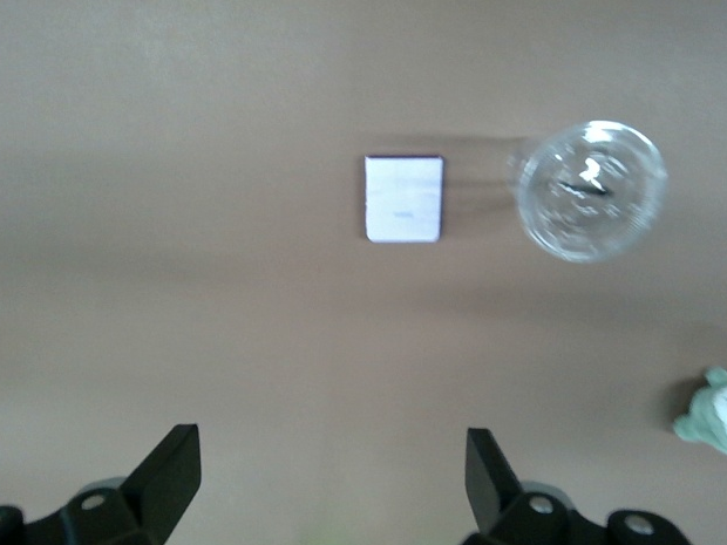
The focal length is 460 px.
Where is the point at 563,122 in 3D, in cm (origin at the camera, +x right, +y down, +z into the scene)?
(19.4, -14.6, 43.7)

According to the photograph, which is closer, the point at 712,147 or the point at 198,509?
the point at 712,147

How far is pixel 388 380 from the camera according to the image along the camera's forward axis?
21.40 inches

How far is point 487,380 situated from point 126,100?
0.495 m

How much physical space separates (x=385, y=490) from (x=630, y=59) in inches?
22.33

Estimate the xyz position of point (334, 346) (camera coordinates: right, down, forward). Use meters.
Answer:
(-0.033, 0.086, 0.532)

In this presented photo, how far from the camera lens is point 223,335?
53.6 centimetres

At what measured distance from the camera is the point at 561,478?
57.9 cm

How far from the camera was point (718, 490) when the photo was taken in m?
0.572

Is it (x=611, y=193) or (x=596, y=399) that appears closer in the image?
(x=611, y=193)

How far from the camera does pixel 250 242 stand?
0.495 m

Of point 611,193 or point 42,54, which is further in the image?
point 42,54

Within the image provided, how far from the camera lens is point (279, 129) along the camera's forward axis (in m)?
0.454

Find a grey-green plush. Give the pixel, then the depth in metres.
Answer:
(714, 415), 0.475 metres

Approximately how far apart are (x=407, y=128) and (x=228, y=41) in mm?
189

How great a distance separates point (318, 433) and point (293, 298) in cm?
18.7

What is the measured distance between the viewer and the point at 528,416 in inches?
21.67

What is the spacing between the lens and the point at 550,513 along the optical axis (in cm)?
10.0
